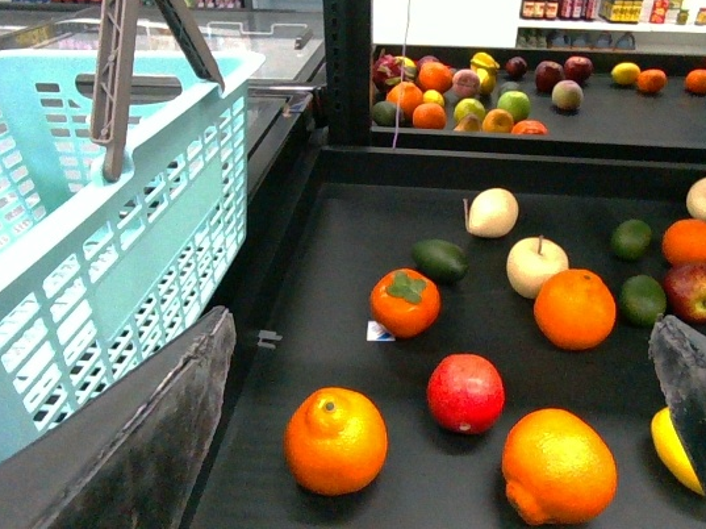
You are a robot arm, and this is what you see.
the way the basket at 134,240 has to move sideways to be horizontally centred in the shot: right.
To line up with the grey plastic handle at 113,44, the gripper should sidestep left.
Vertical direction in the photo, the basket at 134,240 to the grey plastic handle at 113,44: up.
